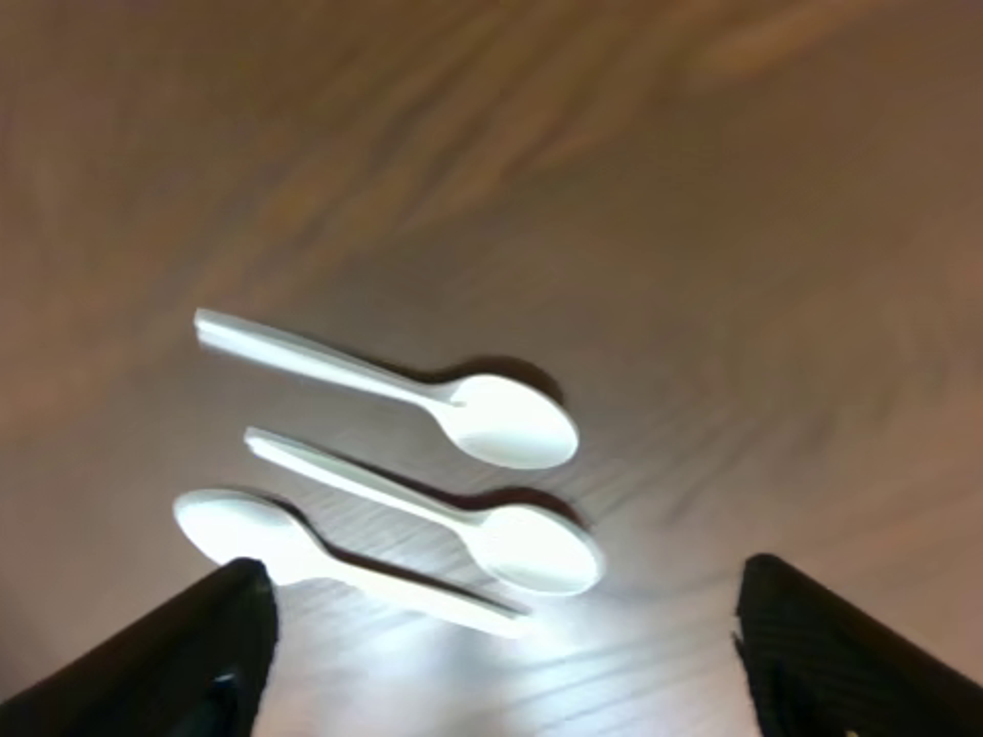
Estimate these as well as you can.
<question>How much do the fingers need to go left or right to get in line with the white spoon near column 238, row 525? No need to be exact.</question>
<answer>Left by 5 in</answer>
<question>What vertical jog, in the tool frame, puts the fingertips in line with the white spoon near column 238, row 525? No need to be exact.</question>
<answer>Down by 5 in</answer>
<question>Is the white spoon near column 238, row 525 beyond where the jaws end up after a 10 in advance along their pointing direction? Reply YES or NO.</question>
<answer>NO</answer>
